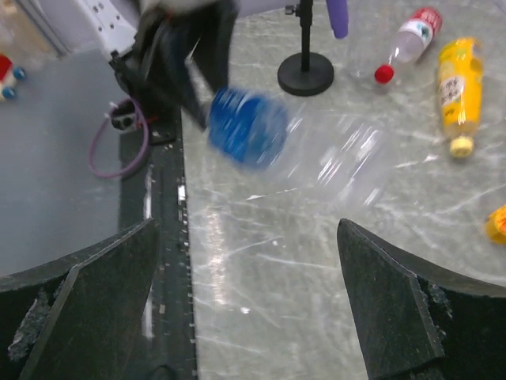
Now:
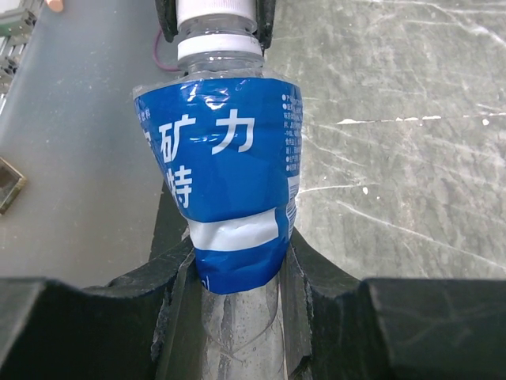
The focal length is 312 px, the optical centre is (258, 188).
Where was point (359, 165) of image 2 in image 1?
[267, 226]
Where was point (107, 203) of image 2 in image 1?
hidden
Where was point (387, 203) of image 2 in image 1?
[291, 248]
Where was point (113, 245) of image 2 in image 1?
hidden
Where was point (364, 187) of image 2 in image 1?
[274, 240]
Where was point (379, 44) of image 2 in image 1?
hidden
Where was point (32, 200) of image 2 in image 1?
out of view
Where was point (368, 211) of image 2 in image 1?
[279, 257]
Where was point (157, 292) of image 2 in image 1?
on the gripper
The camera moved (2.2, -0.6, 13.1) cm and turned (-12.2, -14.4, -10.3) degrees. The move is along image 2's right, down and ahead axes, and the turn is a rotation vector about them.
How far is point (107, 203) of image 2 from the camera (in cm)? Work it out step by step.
Same point in image 1: hidden, so can't triangulate
Depth ≈ 42.6 cm
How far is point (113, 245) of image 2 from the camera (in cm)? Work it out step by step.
Same point in image 1: hidden, so can't triangulate
Depth ≈ 40.1 cm
